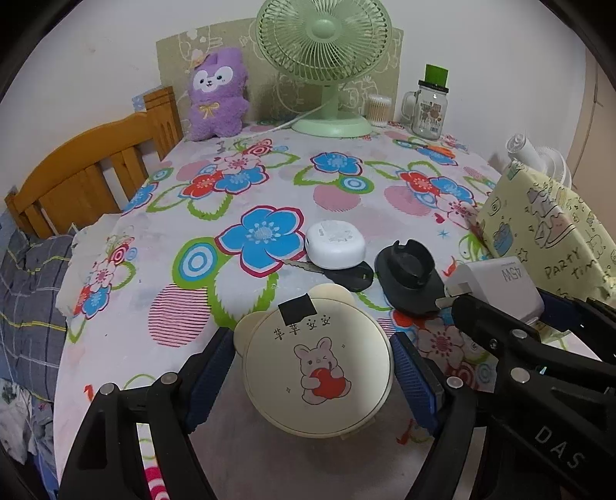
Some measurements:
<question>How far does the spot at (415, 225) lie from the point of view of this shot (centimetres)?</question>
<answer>22.8</answer>
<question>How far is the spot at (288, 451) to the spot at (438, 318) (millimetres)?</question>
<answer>139</answer>
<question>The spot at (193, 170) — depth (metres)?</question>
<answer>0.318</answer>
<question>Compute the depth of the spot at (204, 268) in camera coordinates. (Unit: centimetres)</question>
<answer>18.9</answer>
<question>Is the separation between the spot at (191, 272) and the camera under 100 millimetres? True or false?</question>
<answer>false</answer>
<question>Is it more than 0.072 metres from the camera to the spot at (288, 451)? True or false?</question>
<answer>true</answer>
